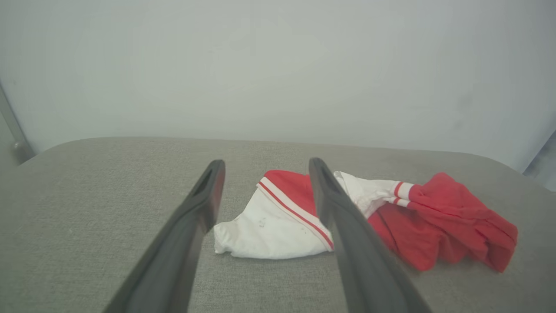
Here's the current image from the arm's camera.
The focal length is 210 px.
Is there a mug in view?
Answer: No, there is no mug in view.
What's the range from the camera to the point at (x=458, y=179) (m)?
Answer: About 0.411 meters.
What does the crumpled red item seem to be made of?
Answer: Fabric
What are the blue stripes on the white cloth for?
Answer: The stripes on the white cloth are red, not blue, and their purpose isn't clear.
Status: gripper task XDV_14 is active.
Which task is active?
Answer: XDV_14
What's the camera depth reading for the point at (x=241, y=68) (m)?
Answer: Around 0.569 meters.
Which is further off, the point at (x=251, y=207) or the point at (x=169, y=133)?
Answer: It's the point at (x=169, y=133).
